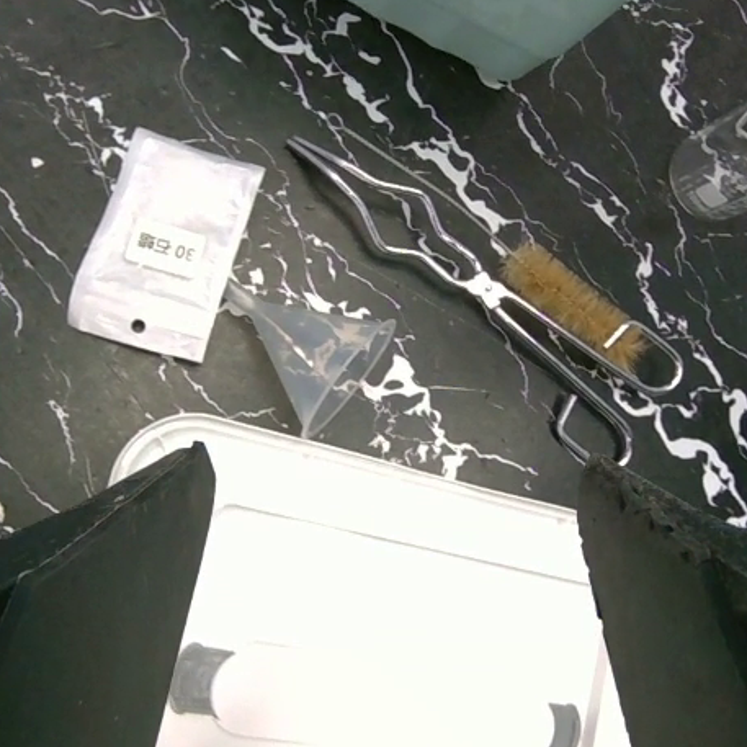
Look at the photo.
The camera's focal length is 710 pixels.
### From the viewpoint of someone standing in front of the camera but facing toward the lens, on which side, right or left, does the white packet at x=165, y=242 sit relative to the funnel?
right

### Which side of the white packet at x=165, y=242 do I nudge, right or left, so it ends up closer to the middle of the image?
left

